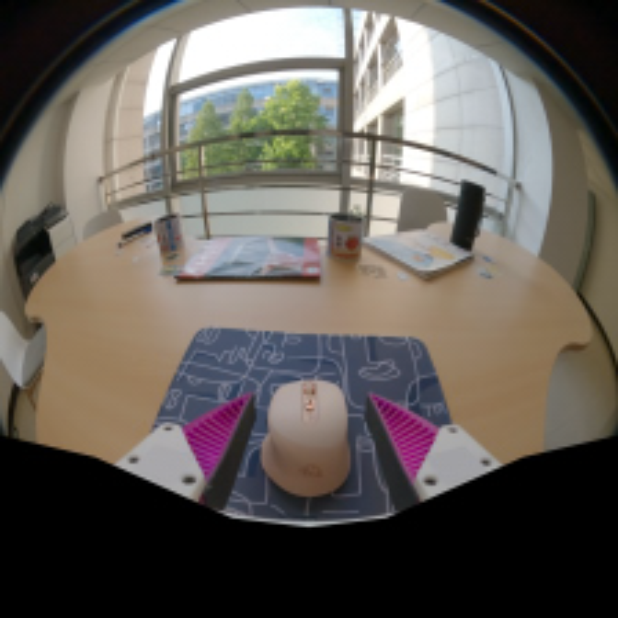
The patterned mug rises 8.1 cm from the work surface.
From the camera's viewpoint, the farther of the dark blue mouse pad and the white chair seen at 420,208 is the white chair.
